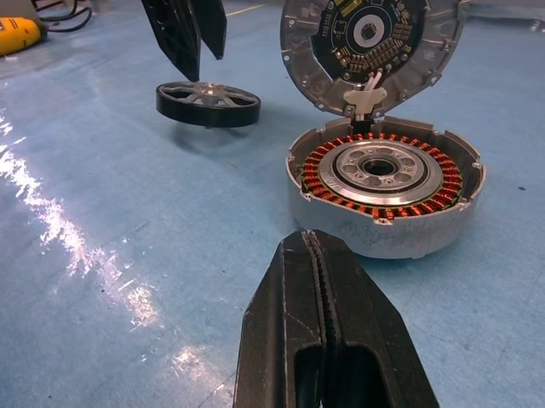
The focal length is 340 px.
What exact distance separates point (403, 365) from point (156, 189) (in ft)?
0.660

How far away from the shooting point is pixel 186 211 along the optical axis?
0.208 m

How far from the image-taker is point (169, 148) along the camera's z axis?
0.886ft

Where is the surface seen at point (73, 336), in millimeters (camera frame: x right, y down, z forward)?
(-88, 59, 151)

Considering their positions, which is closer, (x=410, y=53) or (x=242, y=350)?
(x=242, y=350)

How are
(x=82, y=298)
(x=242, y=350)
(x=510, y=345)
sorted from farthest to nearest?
(x=82, y=298)
(x=510, y=345)
(x=242, y=350)

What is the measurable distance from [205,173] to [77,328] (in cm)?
12.2

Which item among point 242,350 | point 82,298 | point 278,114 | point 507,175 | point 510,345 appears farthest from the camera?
point 278,114

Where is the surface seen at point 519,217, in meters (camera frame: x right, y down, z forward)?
(0.131, 0.006, 0.176)

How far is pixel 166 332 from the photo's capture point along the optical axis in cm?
14.7

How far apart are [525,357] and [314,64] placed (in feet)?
0.545

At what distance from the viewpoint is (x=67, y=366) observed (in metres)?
0.141

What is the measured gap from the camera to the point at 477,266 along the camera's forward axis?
154 mm

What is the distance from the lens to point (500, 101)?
27.4cm

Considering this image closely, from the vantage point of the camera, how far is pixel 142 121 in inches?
12.36

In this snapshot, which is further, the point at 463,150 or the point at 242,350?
the point at 463,150

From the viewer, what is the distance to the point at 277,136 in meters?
0.264

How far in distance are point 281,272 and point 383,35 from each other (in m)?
0.163

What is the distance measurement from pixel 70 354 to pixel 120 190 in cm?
11.6

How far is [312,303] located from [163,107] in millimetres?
227

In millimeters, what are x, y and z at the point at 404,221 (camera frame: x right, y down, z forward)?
(58, 7, 145)

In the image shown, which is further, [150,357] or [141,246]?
[141,246]

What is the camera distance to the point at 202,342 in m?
0.142
